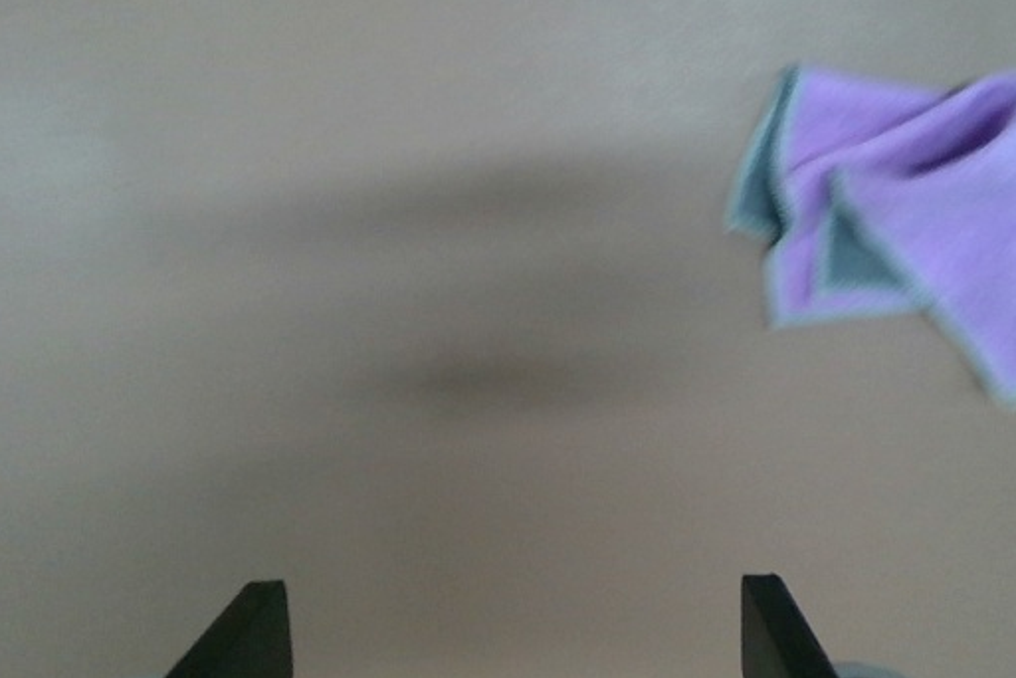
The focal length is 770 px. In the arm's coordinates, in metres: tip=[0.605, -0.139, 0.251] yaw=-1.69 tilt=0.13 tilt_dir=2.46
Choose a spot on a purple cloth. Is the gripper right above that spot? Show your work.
Purple cloth: pixel (896, 197)
Going straight down, the gripper lands at: (577, 313)
Offset right in the image ≈ 0.157 m
Offset up in the image ≈ 0.061 m
Image right, in the arm's axes = (cos(yaw), sin(yaw)) = (cos(-1.69), sin(-1.69)) = (-0.119, -0.993)
Image up, in the arm's axes = (-sin(yaw), cos(yaw)) = (0.993, -0.119)
Move = offset right × image right + offset up × image up = 0.157 × (-0.119, -0.993) + 0.061 × (0.993, -0.119) = (0.042, -0.163) m
Goal = tip + move = (0.605, -0.139) + (0.042, -0.163) = (0.647, -0.302) m
Length of the move = √(0.042² + (-0.163)²) = 0.168 m
Lined up (within 0.02 m)? 0.168 ≥ 0.02, so no
